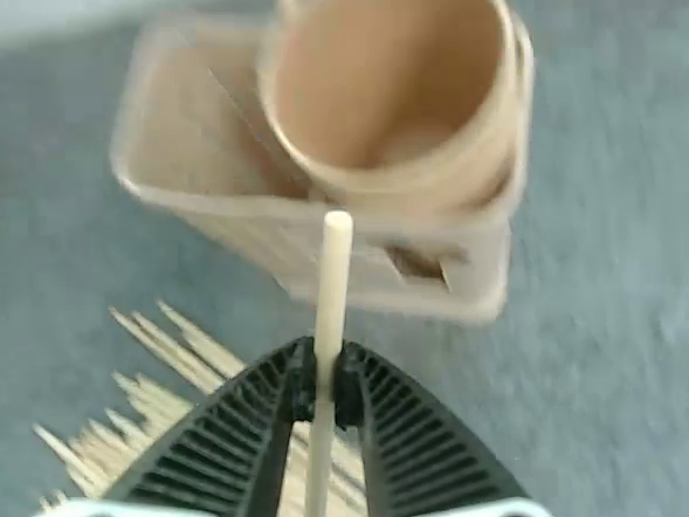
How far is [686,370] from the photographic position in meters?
0.27

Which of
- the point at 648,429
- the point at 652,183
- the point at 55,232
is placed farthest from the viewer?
the point at 55,232

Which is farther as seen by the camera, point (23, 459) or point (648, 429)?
point (23, 459)

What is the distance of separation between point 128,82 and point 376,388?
402mm

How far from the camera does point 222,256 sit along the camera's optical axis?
36.3cm

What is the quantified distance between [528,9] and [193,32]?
0.24 m

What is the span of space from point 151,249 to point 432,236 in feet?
0.85

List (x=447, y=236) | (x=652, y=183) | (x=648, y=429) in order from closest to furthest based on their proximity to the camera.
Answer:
1. (x=447, y=236)
2. (x=648, y=429)
3. (x=652, y=183)

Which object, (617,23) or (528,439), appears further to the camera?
(617,23)

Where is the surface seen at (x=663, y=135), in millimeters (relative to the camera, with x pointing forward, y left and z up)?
(308, -189, 73)

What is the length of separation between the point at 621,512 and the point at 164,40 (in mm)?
306

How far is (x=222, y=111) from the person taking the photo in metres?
0.26

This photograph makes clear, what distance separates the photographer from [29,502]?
0.35 meters

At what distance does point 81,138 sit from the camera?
42.5cm

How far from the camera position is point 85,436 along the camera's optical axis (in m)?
0.35

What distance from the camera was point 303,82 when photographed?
7.17 inches

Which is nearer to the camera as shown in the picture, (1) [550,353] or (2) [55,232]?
(1) [550,353]

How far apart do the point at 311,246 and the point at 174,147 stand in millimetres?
73

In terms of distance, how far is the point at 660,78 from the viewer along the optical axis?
31.7 centimetres

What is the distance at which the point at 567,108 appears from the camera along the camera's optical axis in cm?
32.8

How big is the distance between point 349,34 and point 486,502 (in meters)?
0.16

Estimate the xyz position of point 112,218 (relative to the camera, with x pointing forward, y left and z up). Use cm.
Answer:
(39.6, 17.1, 3.0)

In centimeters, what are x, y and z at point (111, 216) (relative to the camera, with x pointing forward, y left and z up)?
(39.7, 17.2, 3.1)
